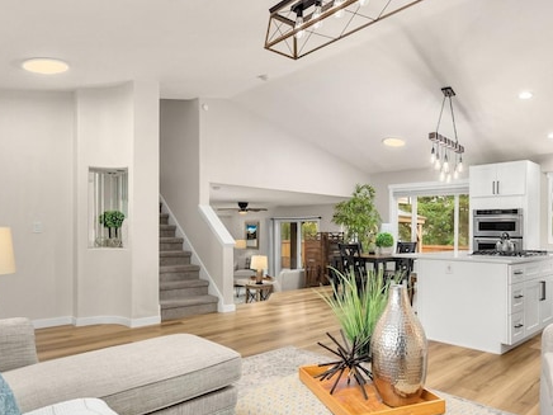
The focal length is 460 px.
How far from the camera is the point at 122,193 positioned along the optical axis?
213 inches

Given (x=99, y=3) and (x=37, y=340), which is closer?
(x=99, y=3)

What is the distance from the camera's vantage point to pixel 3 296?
501 cm

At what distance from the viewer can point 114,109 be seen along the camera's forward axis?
17.3 feet

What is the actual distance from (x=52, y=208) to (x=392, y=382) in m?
4.74

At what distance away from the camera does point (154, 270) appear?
5358 mm

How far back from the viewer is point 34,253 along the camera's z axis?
520 cm

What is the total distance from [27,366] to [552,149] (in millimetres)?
6682

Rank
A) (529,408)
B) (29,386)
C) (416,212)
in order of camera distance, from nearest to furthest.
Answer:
(29,386) → (529,408) → (416,212)

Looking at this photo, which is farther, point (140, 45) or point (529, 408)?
point (140, 45)

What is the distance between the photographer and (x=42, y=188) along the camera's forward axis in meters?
5.23

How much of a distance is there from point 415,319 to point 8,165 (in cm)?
484

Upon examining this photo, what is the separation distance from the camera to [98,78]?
4924 millimetres

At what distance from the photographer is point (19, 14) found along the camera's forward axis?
3.29 m

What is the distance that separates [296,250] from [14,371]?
931cm

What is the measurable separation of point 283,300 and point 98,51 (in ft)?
13.6

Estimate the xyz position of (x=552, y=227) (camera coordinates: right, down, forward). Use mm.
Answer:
(4174, 308, 6729)

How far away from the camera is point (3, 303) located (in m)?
5.00

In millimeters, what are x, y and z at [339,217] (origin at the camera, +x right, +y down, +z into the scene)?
(1145, 181, 8303)

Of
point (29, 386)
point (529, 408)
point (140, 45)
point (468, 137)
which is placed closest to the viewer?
point (29, 386)

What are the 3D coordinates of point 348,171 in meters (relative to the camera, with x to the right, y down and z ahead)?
(1.32, -0.65, 8.38)

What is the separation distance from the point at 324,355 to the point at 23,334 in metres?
2.37

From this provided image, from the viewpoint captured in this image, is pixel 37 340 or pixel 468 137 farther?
pixel 468 137
